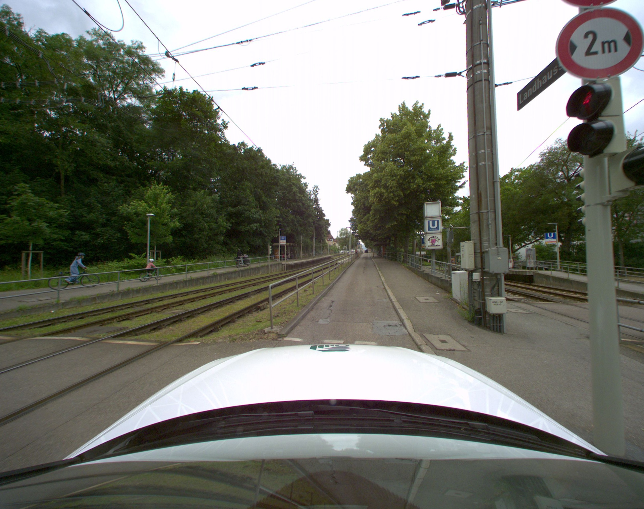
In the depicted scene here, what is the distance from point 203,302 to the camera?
31.5ft

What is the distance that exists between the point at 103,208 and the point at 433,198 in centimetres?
2755

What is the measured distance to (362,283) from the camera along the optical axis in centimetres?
1147

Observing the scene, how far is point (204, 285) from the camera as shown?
1576 cm

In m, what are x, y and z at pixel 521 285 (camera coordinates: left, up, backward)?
(-16.02, -2.66, -19.78)

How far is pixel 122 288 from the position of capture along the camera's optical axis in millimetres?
11671

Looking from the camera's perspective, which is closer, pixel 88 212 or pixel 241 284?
pixel 241 284

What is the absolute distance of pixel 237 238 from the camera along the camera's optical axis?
3428cm

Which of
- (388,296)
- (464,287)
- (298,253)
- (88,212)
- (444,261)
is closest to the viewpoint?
(464,287)

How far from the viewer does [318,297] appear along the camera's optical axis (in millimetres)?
8059

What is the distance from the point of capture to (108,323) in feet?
21.6

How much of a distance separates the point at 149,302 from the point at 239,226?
23965 mm

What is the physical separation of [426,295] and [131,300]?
1170cm

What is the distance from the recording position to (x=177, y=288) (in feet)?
44.4

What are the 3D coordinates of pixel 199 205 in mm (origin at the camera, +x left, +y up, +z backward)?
(11389, 4199, -21536)

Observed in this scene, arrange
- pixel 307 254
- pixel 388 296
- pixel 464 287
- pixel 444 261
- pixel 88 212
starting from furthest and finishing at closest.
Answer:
pixel 307 254 > pixel 88 212 > pixel 444 261 > pixel 388 296 > pixel 464 287

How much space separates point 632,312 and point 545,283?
1322 centimetres

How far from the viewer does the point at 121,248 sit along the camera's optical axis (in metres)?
20.1

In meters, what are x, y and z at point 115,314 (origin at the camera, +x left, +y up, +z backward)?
(6.72, -1.94, -7.69)

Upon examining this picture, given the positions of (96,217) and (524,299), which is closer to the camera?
(524,299)

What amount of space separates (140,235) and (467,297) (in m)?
26.7

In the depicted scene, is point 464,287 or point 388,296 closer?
point 464,287

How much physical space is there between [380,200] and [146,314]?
15.7m
